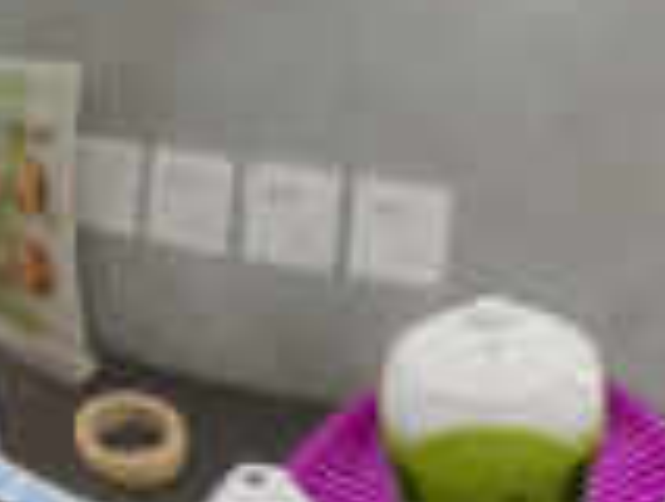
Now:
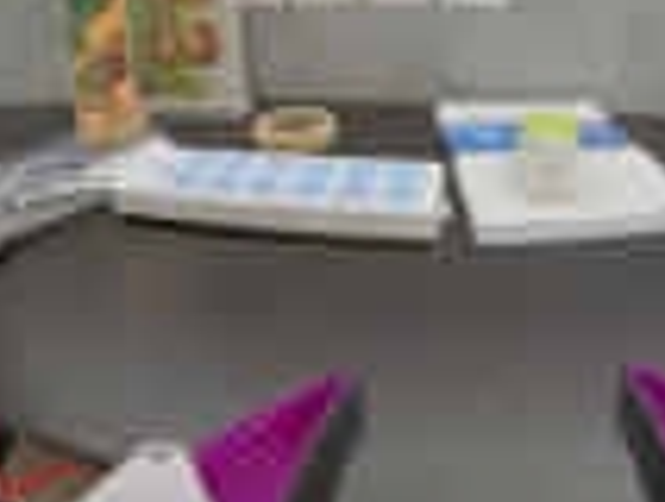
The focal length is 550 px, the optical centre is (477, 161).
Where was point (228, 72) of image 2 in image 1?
[64, 313]
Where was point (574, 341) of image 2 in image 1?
out of view
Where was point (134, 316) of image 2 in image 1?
out of view
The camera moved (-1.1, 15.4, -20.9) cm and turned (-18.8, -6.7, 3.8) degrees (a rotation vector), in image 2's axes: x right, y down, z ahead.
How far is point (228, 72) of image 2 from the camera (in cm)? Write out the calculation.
Same point in image 1: (64, 313)
Lens distortion: too large to triangulate
Depth by eye ≈ 70.1 cm
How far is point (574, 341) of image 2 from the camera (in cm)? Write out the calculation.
Same point in image 1: out of view, so can't triangulate
Depth by eye ≈ 36.1 cm
